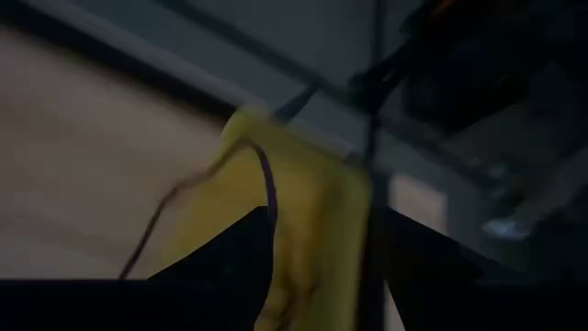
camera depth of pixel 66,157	207 mm
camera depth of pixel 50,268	181 mm
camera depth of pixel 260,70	1443 mm
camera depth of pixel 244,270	71 mm
